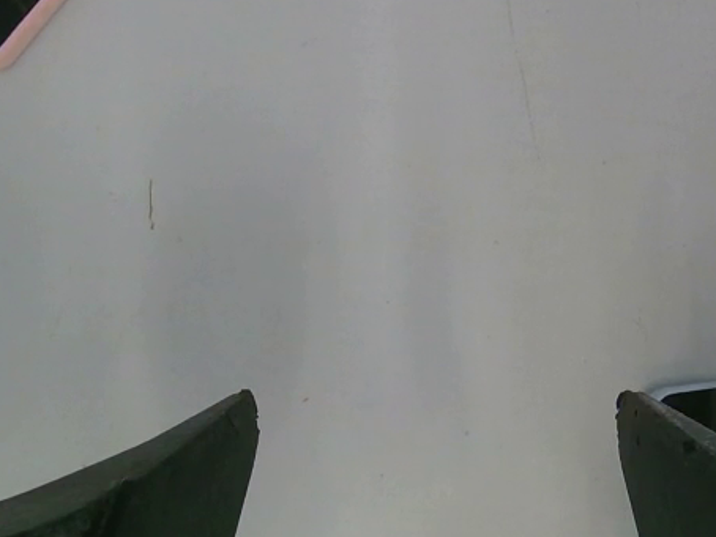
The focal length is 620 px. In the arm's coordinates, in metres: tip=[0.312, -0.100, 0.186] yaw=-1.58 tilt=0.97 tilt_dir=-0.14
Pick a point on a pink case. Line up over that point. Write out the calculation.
Pink case: pixel (38, 14)
Going straight down, the gripper lands at: (375, 393)
Gap right in the image ≈ -0.168 m
Gap up in the image ≈ 0.188 m
Image right, in the arm's axes = (cos(yaw), sin(yaw)) = (cos(-1.58), sin(-1.58)) = (-0.009, -1.000)
Image up, in the arm's axes = (-sin(yaw), cos(yaw)) = (1.000, -0.009)
Move = gap right * image right + gap up * image up = -0.168 * (-0.009, -1.000) + 0.188 * (1.000, -0.009) = (0.190, 0.166) m
New position = tip + move = (0.312, -0.100) + (0.190, 0.166) = (0.502, 0.066) m
Length of the move = sqrt(0.190^2 + 0.166^2) = 0.252 m
Already lined up (within 0.02 m)? 0.252 >= 0.02, so no
